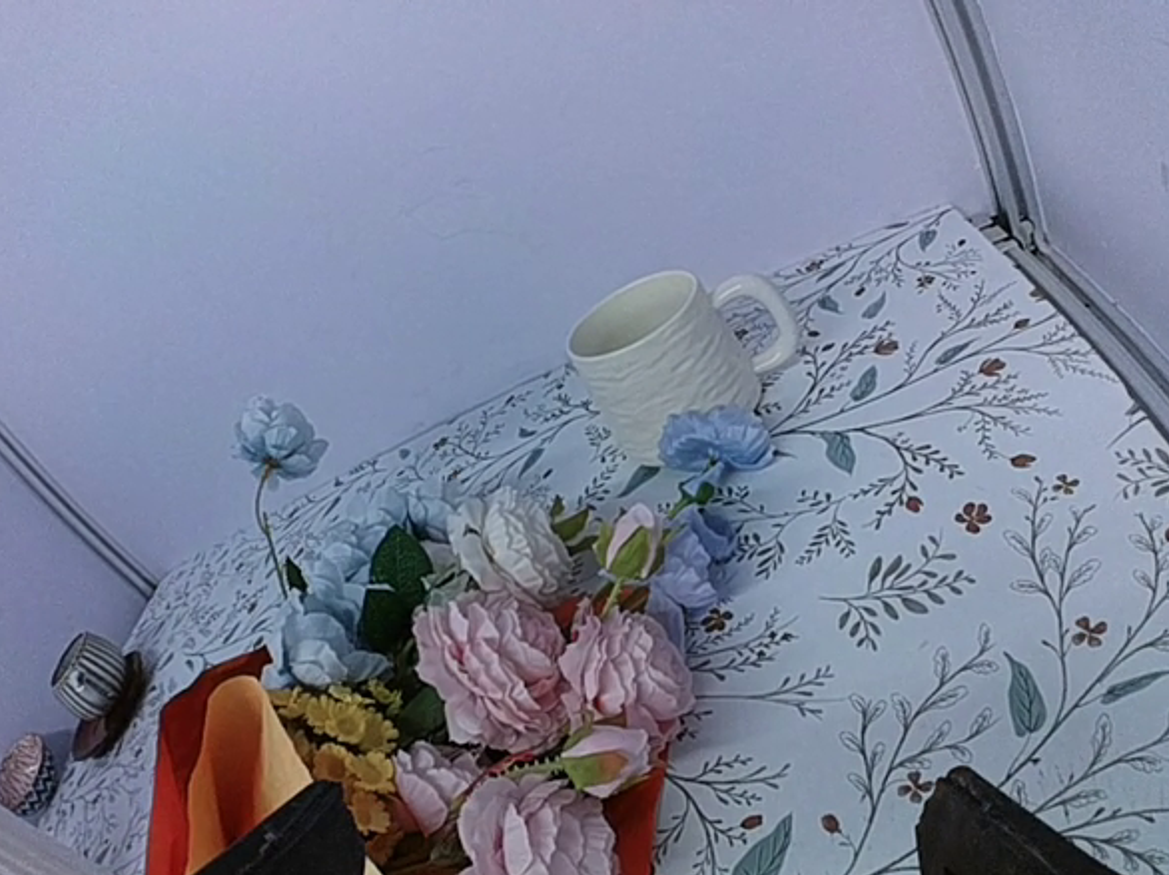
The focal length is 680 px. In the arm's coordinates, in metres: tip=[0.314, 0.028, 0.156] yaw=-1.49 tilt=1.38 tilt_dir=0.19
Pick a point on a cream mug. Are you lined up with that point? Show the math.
Cream mug: at (659, 359)
Going straight down, the gripper lands: below the image
Gap right in the image ≈ -0.023 m
Gap up in the image ≈ 0.286 m
Image right, in the arm's axes = (cos(yaw), sin(yaw)) = (cos(-1.49), sin(-1.49)) = (0.081, -0.997)
Image up, in the arm's axes = (-sin(yaw), cos(yaw)) = (0.997, 0.081)
Move = gap right * image right + gap up * image up = -0.023 * (0.081, -0.997) + 0.286 * (0.997, 0.081) = (0.283, 0.046) m
Goal = tip + move = (0.314, 0.028) + (0.283, 0.046) = (0.597, 0.074) m
Distance to move = sqrt(0.283^2 + 0.046^2) = 0.287 m
Lined up (within 0.02 m)? 0.287 >= 0.02, so no
